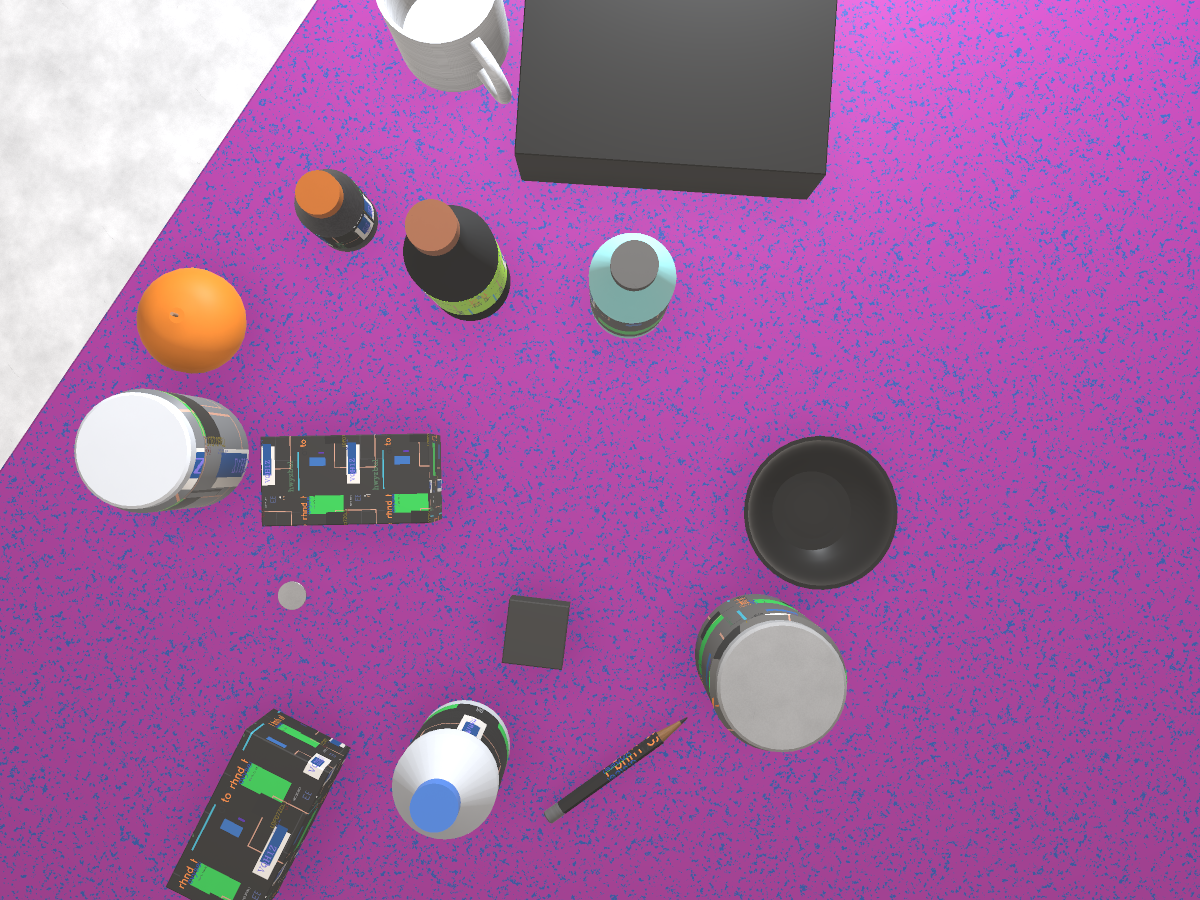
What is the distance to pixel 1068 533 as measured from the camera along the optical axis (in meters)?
0.98

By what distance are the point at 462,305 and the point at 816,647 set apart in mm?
326

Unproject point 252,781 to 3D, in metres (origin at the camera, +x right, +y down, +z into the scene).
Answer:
(-0.239, 0.228, 0.903)

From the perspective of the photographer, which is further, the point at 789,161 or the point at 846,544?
the point at 846,544

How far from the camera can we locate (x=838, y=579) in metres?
0.95

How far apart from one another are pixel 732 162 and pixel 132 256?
1.05m

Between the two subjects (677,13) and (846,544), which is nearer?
(677,13)

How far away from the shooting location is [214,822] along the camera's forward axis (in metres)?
0.90

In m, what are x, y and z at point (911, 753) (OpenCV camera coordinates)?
(0.233, 0.227, 0.983)

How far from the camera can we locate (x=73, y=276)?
1.69 m

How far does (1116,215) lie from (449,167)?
0.50 m

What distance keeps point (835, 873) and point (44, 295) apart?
1.25 m

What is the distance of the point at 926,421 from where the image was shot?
98.5 cm

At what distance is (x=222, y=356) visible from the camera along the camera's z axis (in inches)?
37.03

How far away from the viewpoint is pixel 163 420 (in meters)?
0.85

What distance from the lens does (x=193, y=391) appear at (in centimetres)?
98.6
